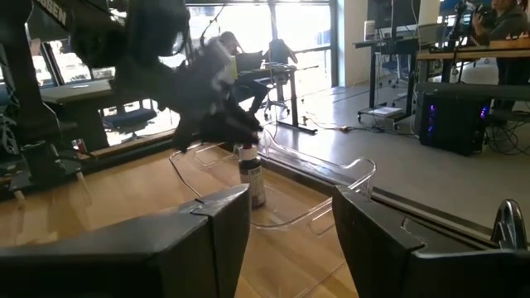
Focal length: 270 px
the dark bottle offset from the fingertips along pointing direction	27 cm.
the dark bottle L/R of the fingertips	Left.
